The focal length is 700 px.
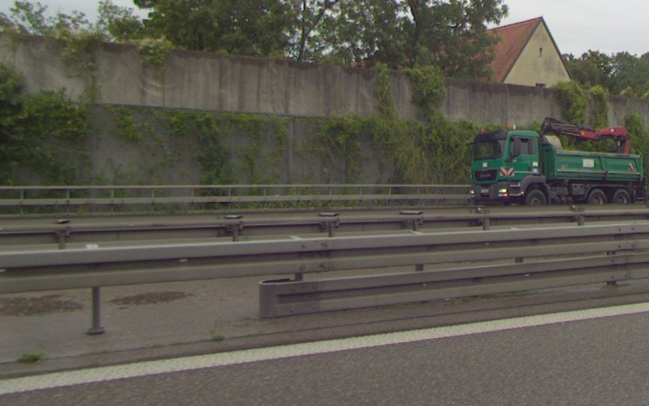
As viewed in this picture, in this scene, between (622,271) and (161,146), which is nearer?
(622,271)

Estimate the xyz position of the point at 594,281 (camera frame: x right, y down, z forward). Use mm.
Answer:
(3258, 925, 8166)

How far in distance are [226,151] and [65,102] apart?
19.6 ft

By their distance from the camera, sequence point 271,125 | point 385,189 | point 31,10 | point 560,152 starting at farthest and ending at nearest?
1. point 31,10
2. point 385,189
3. point 271,125
4. point 560,152

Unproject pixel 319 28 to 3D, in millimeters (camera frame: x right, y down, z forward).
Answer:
(-160, -7892, 32975)

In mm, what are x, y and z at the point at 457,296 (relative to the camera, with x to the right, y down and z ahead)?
(1422, 950, 7364)

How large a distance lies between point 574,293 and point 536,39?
41200 millimetres

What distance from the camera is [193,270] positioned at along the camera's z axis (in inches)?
243

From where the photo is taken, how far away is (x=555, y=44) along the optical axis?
46116 mm

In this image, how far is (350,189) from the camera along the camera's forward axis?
93.0 ft

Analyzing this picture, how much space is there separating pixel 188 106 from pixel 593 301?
22571 mm

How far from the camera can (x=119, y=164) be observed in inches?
1066

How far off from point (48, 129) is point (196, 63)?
591 centimetres

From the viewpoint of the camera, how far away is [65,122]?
25648 mm

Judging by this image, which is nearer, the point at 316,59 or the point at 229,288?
the point at 229,288

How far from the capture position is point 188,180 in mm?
26017

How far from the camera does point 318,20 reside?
121 ft

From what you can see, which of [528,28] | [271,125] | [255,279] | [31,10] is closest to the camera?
[255,279]

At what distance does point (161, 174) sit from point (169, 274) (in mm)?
22007

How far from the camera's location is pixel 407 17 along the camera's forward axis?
3592 cm

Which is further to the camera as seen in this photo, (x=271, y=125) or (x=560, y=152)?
(x=271, y=125)

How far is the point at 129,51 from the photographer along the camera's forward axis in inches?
1072

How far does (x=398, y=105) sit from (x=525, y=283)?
1004 inches
